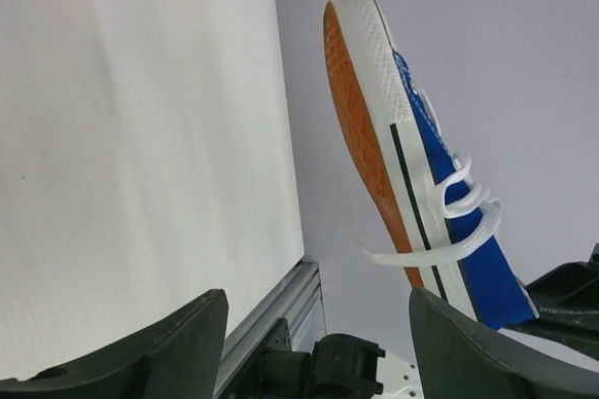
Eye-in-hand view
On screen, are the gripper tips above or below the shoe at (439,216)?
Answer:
Below
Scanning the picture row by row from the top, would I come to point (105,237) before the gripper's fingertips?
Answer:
Yes
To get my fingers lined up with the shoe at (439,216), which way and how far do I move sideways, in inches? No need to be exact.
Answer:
Right 3 inches
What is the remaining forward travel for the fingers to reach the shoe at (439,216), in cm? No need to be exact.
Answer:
Roughly 8 centimeters
